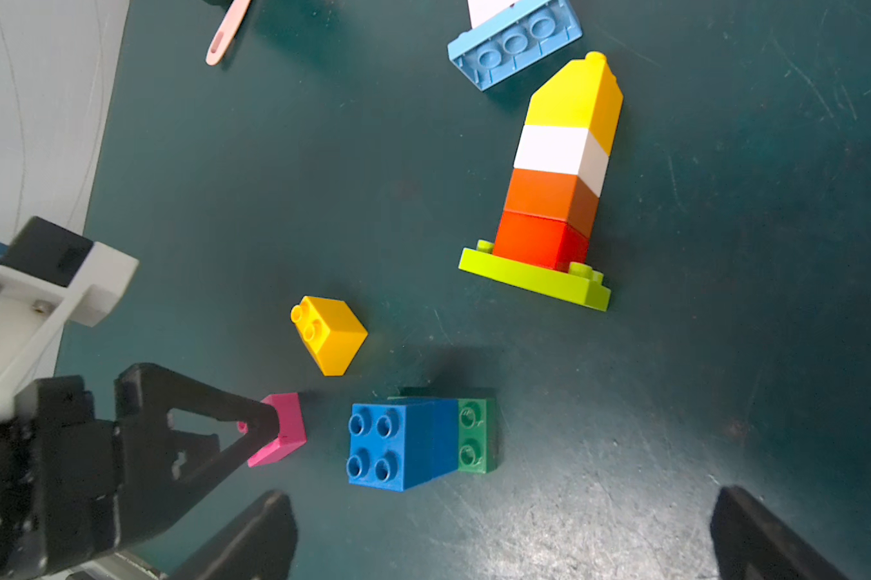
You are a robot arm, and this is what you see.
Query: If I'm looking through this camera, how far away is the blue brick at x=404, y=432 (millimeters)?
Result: 184 mm
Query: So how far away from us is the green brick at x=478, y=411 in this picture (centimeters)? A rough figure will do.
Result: 21 cm
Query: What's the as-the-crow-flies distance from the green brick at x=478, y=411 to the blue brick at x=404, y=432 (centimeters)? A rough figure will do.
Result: 4 cm
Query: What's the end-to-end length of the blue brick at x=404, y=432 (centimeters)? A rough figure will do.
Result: 5 cm
